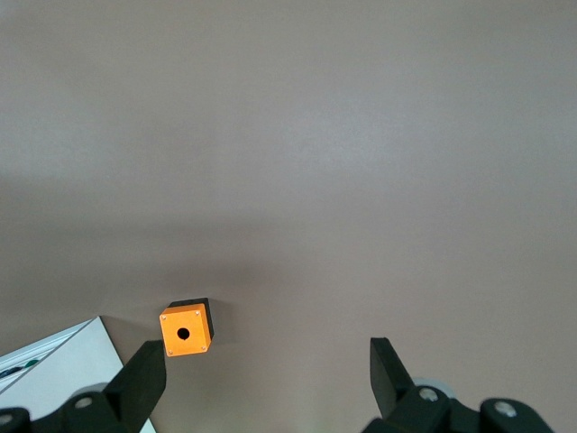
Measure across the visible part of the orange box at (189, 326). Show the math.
True span ~ 8.8 cm
Opposite edges: (162, 331), (212, 323)
Span in pixels = sqrt((212 - 162)**2 + (331 - 323)**2) = 51 px
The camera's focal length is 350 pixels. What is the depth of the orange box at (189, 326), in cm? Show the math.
Depth = focal length * true span / span in pixels = 350 * 8.8 / 51 = 60.4 cm
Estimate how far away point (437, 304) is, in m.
0.669
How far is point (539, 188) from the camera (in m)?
0.639
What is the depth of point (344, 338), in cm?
67.8
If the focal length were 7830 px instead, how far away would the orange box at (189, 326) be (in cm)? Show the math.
Depth = focal length * true span / span in pixels = 7830 * 8.8 / 51 = 1351.1 cm
